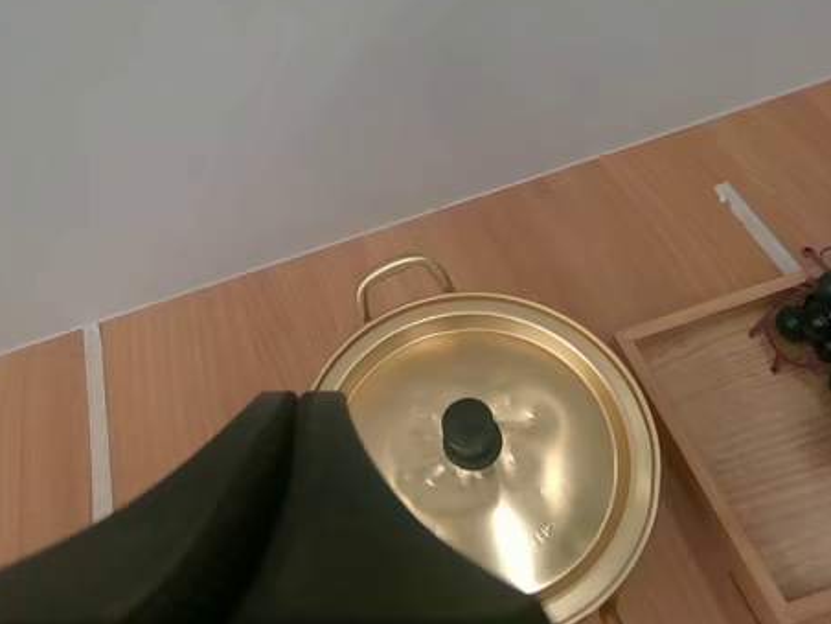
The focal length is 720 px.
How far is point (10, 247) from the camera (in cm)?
43.5
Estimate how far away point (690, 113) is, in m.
0.521
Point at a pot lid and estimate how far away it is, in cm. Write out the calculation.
Pixel: (493, 444)
Endpoints: (392, 312), (637, 558)
Size in pixels = √((637 - 392)² + (558 - 312)²) = 347 px
Physical size ≈ 16.4 cm
Depth = focal length · physical size / size in pixels = 720 · 16.4 / 347 = 34.0 cm
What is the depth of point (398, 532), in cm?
7.1
